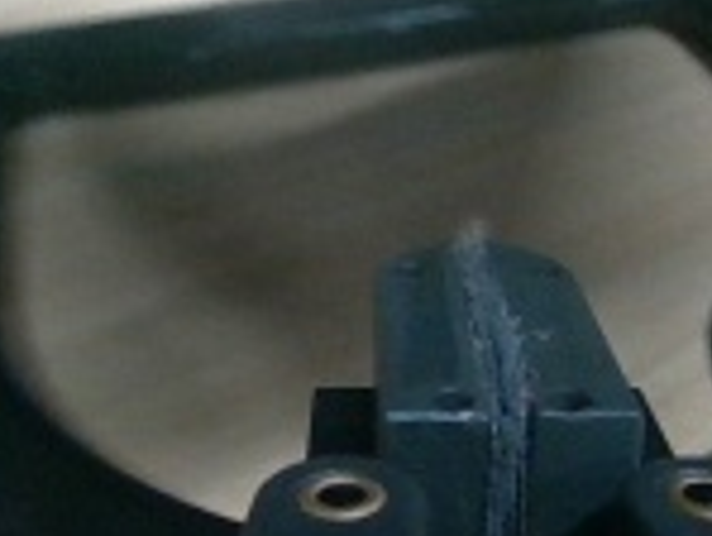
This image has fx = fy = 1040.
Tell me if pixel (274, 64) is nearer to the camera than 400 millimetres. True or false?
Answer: True.
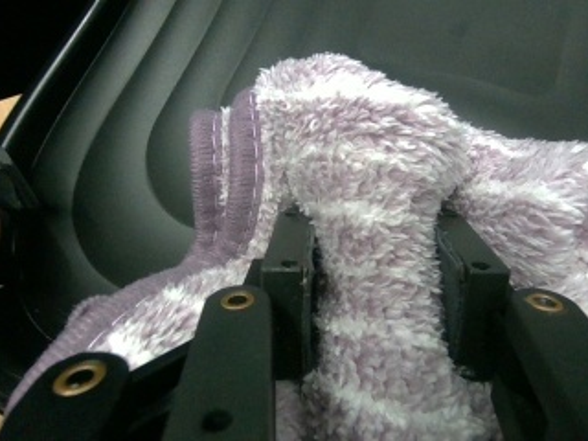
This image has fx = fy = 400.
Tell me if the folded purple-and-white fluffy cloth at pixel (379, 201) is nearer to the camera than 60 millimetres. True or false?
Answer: False.
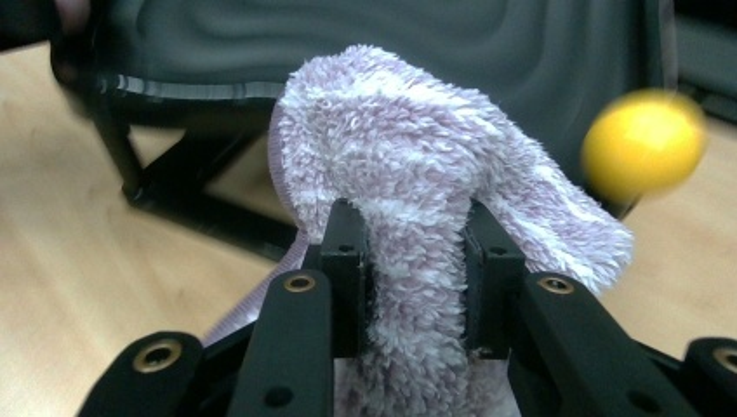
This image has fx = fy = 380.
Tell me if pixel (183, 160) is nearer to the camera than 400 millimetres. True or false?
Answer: True.
